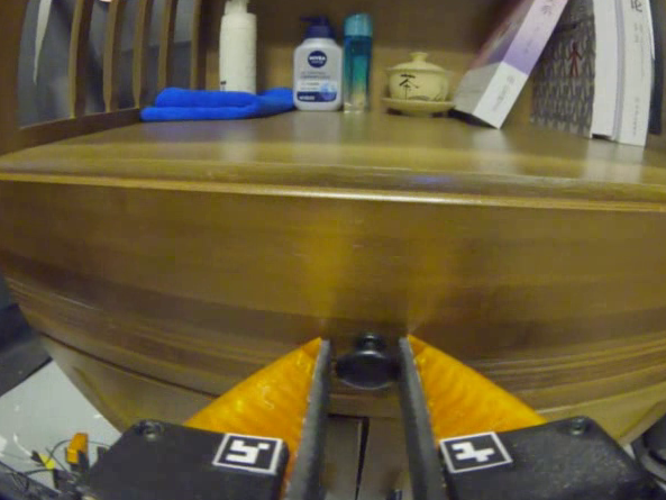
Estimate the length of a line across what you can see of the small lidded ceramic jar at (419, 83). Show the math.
Actual size ≈ 7.4 cm
Opposite edges: (386, 83), (452, 83)
Size in the image = 452 − 386 = 66 px
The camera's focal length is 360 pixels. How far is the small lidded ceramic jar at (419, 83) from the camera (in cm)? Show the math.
Depth = focal length × actual size / size in the image = 360 × 7.4 / 66 = 40.4 cm
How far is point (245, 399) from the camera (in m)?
0.091
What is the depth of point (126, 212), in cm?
13.3
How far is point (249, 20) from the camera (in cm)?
36.6
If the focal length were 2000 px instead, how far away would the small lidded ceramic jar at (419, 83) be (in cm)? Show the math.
Depth = focal length × actual size / size in the image = 2000 × 7.4 / 66 = 224.2 cm
